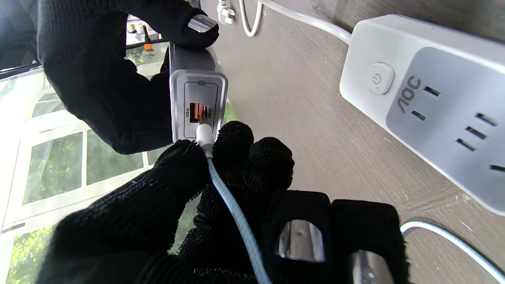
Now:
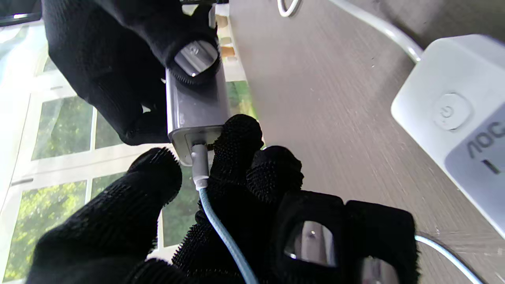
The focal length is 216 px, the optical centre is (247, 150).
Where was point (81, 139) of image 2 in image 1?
[72, 178]
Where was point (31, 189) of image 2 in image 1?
[23, 234]
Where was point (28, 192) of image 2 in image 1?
[20, 237]
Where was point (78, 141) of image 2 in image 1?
[69, 180]
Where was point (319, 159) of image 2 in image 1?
[301, 158]
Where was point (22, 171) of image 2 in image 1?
[13, 217]
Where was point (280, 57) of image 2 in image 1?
[254, 72]
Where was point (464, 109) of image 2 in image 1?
[387, 73]
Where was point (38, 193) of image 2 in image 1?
[31, 237]
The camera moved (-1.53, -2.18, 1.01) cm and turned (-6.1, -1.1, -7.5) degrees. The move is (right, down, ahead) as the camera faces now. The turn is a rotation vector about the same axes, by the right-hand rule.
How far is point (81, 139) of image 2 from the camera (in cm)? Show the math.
Same point in image 1: (72, 178)
Lens distortion: small
With the camera's turn undone = (72, 178) rotated by (6.1, 1.1, 7.5) degrees = (79, 132)
Disparity in y = 132 - 139 = -7 px, too small to triangulate
Depth by eye ≈ 60.7 cm
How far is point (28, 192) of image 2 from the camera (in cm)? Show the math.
Same point in image 1: (20, 237)
Lens distortion: too large to triangulate
Depth by eye ≈ 52.9 cm
